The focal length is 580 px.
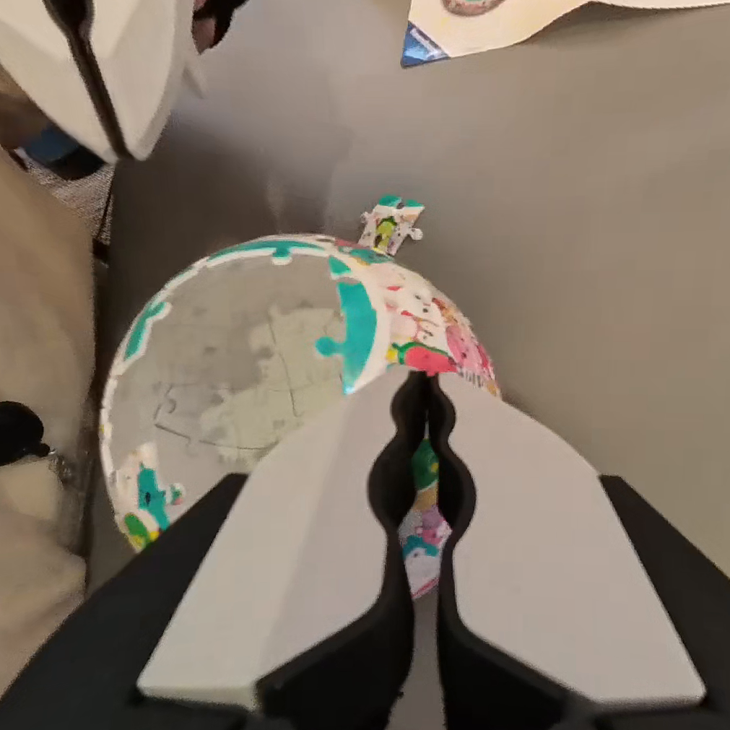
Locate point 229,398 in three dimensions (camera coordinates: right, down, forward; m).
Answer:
(-0.032, 0.010, 0.151)

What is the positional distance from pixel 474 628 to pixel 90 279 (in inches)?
15.32

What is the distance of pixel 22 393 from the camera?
12.80 inches

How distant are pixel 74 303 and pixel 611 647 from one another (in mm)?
375

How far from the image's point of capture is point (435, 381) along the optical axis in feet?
0.39

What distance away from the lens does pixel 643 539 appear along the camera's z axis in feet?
0.25

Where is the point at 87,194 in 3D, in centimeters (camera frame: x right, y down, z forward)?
(-33.2, -20.3, 79.1)

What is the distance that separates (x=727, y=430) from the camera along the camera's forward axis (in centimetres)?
19.6

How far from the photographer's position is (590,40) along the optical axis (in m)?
0.28

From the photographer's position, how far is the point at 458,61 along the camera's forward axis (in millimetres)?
311

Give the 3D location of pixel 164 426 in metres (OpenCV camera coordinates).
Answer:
(-0.049, 0.017, 0.154)

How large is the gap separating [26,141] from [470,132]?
0.943ft

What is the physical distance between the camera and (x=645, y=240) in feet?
0.77

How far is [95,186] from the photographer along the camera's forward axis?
0.91m

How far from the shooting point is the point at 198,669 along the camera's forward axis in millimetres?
64
